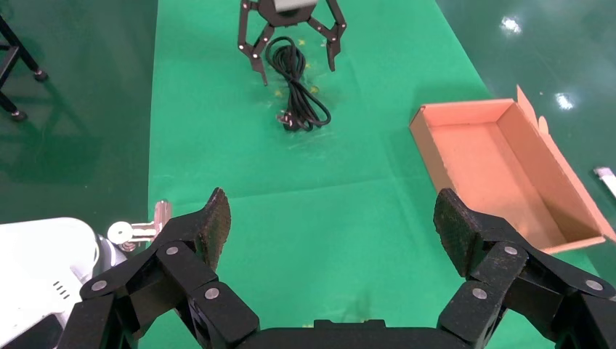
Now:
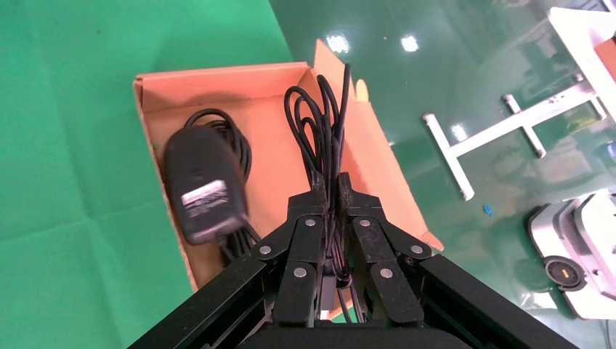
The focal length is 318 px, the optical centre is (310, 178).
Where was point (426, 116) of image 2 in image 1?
[599, 170]
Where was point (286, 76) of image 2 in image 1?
[499, 108]
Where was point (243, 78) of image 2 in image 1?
[473, 109]
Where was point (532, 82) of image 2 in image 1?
out of view
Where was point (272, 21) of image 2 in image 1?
[477, 77]
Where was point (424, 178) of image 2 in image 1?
hidden
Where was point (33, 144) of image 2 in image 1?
[367, 140]
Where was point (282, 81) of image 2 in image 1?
[495, 111]
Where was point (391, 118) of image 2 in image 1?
hidden
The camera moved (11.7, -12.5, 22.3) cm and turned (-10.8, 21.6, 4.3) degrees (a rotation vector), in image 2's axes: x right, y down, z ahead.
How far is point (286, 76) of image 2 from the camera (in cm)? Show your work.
Same point in image 1: (499, 108)
Lens distortion: small
Corrected for the turn = (499, 108) rotated by (10.8, -21.6, -4.3) degrees = (360, 46)
Disparity in x = 360 - 286 = 74 px
Pixels from centre = 360 - 310 = 50 px
Depth = (focal length * move right - pixels from centre * move ahead) / disparity = (318 * 11.7 - 50 * 22.3) / 74 = (3720.6 - 1115) / 74 = 2605.6 / 74 = 35.2 cm
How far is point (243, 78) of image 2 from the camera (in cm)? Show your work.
Same point in image 1: (473, 109)
Lens distortion: small
Corrected for the turn = (473, 109) rotated by (10.8, -21.6, -4.3) degrees = (339, 46)
Disparity in x = 339 - 243 = 96 px
Pixels from centre = 339 - 310 = 29 px
Depth = (focal length * move right - pixels from centre * move ahead) / disparity = (318 * 11.7 - 29 * 22.3) / 96 = (3720.6 - 646.7) / 96 = 3073.9 / 96 = 32.0 cm
